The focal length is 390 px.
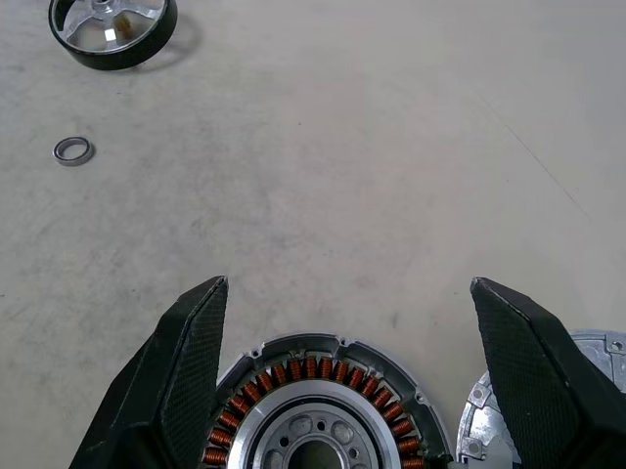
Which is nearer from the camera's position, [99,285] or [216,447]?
[216,447]

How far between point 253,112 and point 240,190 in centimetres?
5.3

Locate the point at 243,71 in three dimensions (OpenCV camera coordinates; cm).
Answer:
(-3.9, -9.9, 23.4)

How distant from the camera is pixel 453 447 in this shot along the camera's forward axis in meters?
0.129

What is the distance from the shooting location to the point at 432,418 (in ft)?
0.419

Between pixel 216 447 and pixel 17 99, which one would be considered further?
pixel 17 99

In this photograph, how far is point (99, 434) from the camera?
6.0 centimetres

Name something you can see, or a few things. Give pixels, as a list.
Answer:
- grey lid (496,426)

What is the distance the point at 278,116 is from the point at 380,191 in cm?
7.4

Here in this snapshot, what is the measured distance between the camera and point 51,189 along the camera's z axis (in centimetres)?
19.2

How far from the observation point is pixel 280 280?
0.172 m

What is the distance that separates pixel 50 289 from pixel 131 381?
0.130m

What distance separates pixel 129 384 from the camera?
67 millimetres

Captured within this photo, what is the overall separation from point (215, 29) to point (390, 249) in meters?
0.184

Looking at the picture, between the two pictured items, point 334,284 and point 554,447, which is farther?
point 334,284

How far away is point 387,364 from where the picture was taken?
5.36 inches

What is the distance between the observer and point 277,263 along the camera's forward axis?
6.93 inches

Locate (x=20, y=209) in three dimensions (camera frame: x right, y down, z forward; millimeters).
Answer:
(-140, -12, 186)
